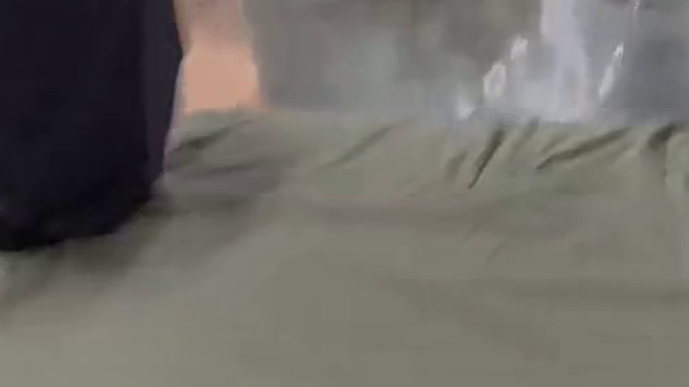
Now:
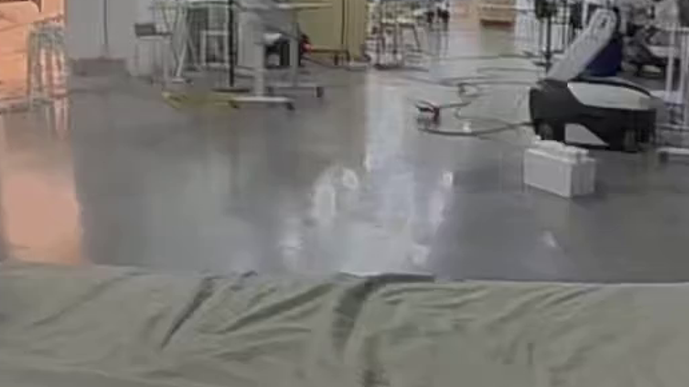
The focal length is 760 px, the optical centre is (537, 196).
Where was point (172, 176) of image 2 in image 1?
[354, 46]
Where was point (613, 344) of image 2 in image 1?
out of view
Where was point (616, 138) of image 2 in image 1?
out of view
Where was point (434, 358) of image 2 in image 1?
out of view
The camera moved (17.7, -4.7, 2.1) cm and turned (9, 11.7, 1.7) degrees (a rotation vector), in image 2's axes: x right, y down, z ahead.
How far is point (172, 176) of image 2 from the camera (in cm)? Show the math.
In image 1: (354, 46)
Lens distortion: too large to triangulate
Depth ~ 347.5 cm
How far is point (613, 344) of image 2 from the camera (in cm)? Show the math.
In image 1: out of view, so can't triangulate
Depth ~ 82.8 cm
